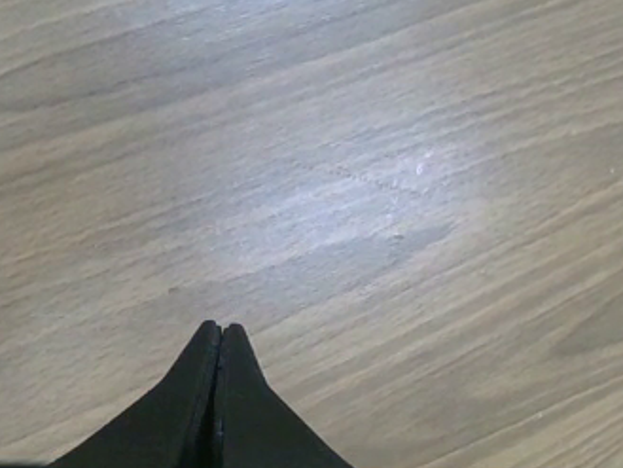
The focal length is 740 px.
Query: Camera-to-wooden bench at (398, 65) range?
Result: Depth: 225 mm.
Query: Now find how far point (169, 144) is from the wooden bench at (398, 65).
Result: The distance is about 73 mm.
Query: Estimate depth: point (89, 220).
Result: Around 199 mm.
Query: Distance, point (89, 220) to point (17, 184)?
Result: Approximately 21 mm.
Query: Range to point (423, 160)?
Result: 237 mm.
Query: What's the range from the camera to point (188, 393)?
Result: Somewhere near 103 mm.
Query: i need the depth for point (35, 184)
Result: The depth is 191 mm.
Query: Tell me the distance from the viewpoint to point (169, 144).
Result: About 203 mm.
